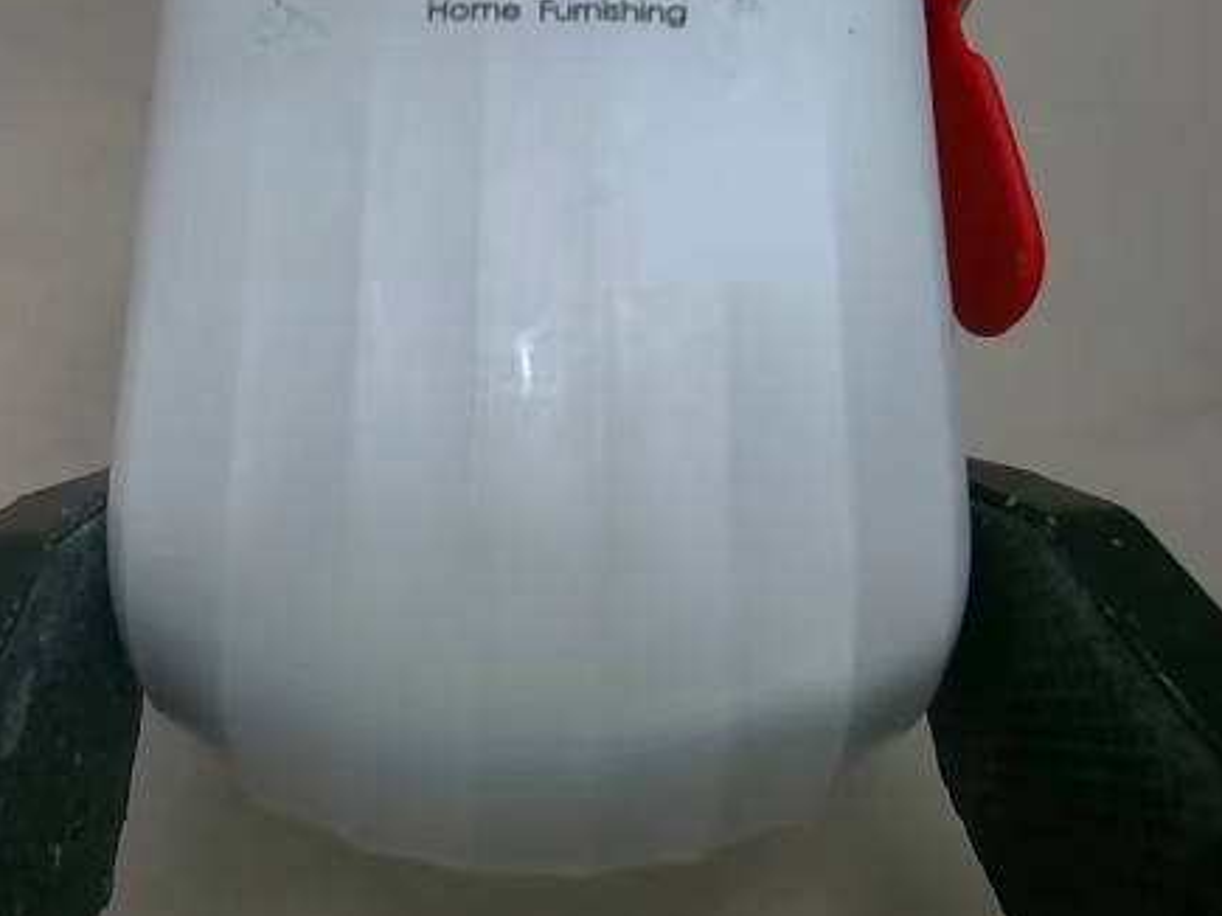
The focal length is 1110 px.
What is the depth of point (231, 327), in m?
0.075
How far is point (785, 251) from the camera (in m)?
0.075
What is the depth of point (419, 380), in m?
0.072
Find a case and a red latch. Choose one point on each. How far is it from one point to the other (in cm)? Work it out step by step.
Case: pixel (537, 363), depth ~ 7.2 cm
Red latch: pixel (981, 164), depth ~ 9.2 cm
Difference in the image plane ~ 4.2 cm
Depth difference = 9.2 - 7.2 = 2.0 cm
Total distance = sqrt(difference in the image plane**2 + depth difference**2) = sqrt(4.2**2 + 2.0**2) = 4.7 cm
